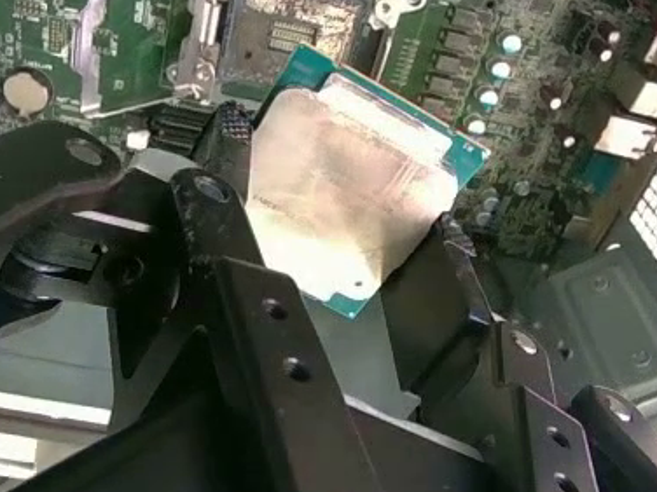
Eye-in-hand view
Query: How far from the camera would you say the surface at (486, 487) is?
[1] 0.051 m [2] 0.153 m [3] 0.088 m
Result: 3
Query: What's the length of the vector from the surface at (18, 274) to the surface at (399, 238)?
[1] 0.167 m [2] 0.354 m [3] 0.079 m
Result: 3
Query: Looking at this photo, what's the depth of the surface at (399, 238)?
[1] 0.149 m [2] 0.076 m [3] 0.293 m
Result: 1
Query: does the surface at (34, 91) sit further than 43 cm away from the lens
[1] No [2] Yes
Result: 1
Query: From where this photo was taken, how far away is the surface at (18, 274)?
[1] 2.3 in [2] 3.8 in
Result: 2
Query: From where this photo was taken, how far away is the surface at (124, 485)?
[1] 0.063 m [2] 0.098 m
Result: 1
